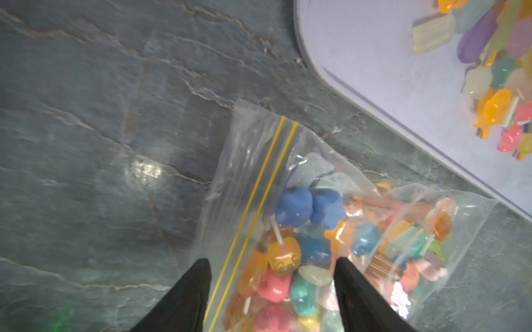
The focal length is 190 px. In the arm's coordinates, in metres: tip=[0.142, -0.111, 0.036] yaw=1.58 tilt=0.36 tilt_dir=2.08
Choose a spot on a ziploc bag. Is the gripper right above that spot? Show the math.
Ziploc bag: pixel (274, 281)
Spot straight below the gripper: (255, 236)
Offset right in the picture ~ 0.008 m
Offset up in the picture ~ -0.021 m
Picture right, in the arm's axes = (cos(yaw), sin(yaw)) = (cos(1.58), sin(1.58)) = (-0.009, 1.000)
Picture up, in the arm's axes = (-sin(yaw), cos(yaw)) = (-1.000, -0.009)
Move = offset right * picture right + offset up * picture up = 0.008 * (-0.009, 1.000) + (-0.021) * (-1.000, -0.009) = (0.021, 0.008) m
Goal = tip + move = (0.142, -0.111) + (0.021, 0.008) = (0.163, -0.103) m
Distance to move = sqrt(0.021**2 + 0.008**2) = 0.022 m
Lined up (within 0.02 m)? 0.022 >= 0.02, so no
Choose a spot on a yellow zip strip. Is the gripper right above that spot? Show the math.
Yellow zip strip: pixel (283, 118)
Spot straight below the gripper: (255, 236)
Offset right in the picture ~ 0.018 m
Offset up in the picture ~ 0.069 m
Picture right, in the arm's axes = (cos(yaw), sin(yaw)) = (cos(1.58), sin(1.58)) = (-0.009, 1.000)
Picture up, in the arm's axes = (-sin(yaw), cos(yaw)) = (-1.000, -0.009)
Move = offset right * picture right + offset up * picture up = 0.018 * (-0.009, 1.000) + 0.069 * (-1.000, -0.009) = (-0.069, 0.017) m
Goal = tip + move = (0.142, -0.111) + (-0.069, 0.017) = (0.073, -0.094) m
Distance to move = sqrt((-0.069)**2 + 0.017**2) = 0.071 m
Lined up (within 0.02 m)? 0.071 >= 0.02, so no
